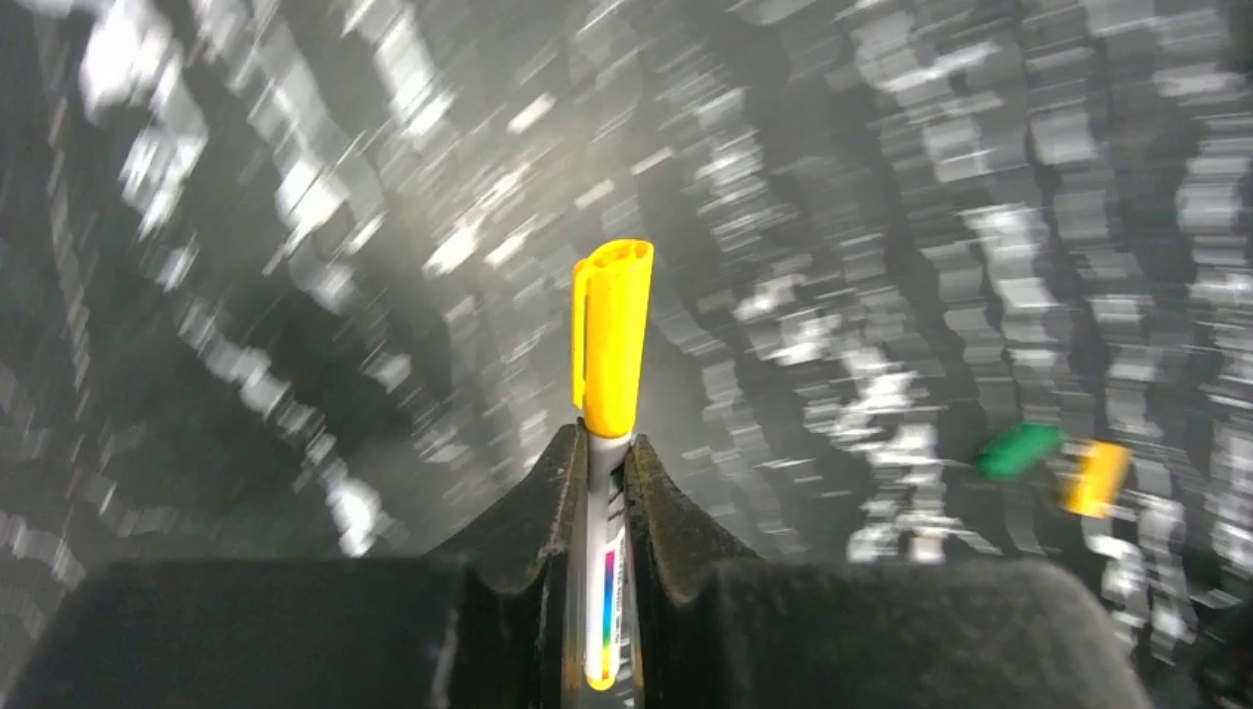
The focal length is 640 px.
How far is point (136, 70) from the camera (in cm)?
19.0
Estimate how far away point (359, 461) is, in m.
0.225
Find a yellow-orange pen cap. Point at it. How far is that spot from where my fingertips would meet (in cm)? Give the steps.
Where the fingertips would meet: at (606, 441), depth ≈ 14.9 cm
Yellow-orange pen cap: at (615, 272), depth ≈ 11.4 cm
Forward = object depth - fingertip depth = 11.4 - 14.9 = -3.5 cm
Right of the fingertips ≈ 0.2 cm
Down from the fingertips ≈ -3.4 cm
Total distance = √(forward² + right² + down²) = √((-3.5)² + 0.2² + (-3.4)²) = 4.9 cm
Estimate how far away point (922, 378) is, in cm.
31.2
